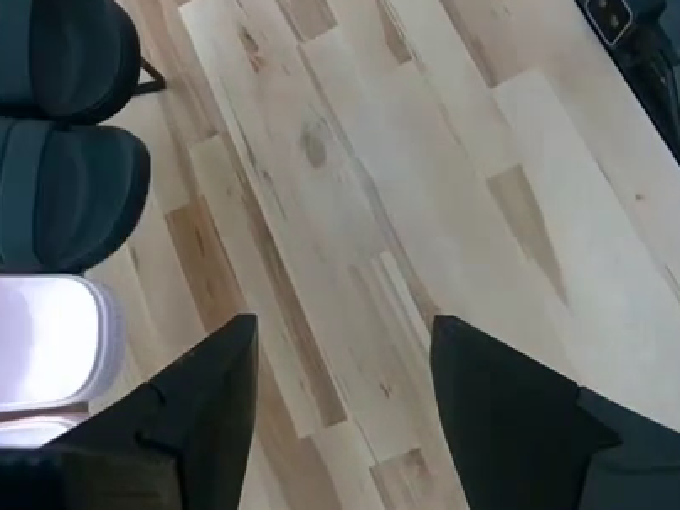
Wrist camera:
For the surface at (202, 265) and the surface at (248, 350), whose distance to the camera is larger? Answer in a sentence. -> As for the surface at (202, 265) and the surface at (248, 350), the farther away is the surface at (202, 265).
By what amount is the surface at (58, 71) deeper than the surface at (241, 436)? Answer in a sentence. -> Along the depth axis, the surface at (58, 71) lies beyond the surface at (241, 436) by 24.3 centimetres.
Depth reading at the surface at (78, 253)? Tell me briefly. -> The depth of the surface at (78, 253) is 31.9 centimetres.
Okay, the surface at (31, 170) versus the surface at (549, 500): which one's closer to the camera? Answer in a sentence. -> Between the surface at (549, 500) and the surface at (31, 170), the nearer to the camera turns out to be the surface at (549, 500).
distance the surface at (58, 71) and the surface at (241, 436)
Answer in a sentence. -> The distance separating the surface at (58, 71) and the surface at (241, 436) is roughly 32.6 centimetres.
